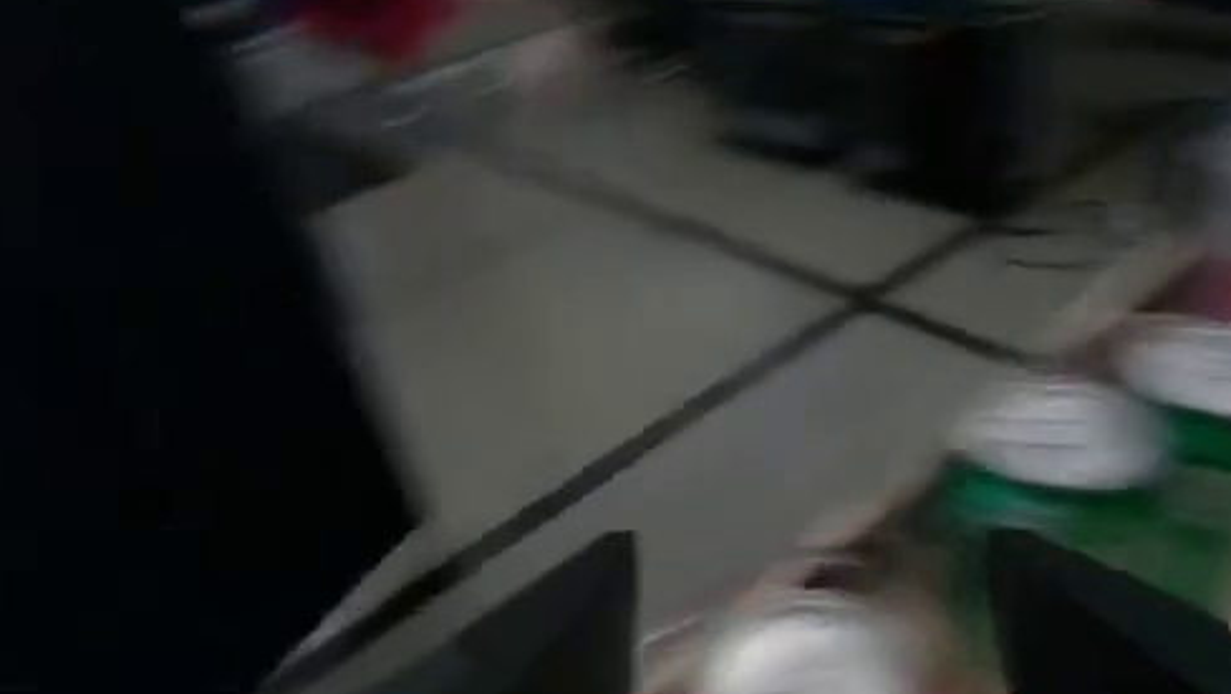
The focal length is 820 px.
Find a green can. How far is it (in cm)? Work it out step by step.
Location: (1058, 445)
Opposite edges: (951, 556), (1151, 409)
Size in pixels = √((1151 - 951)² + (556 - 409)²) = 248 px
Real size ≈ 7.8 cm
Depth = focal length · real size / size in pixels = 820 · 7.8 / 248 = 25.8 cm
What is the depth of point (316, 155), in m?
3.042
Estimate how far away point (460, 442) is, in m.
1.906
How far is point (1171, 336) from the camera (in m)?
0.284
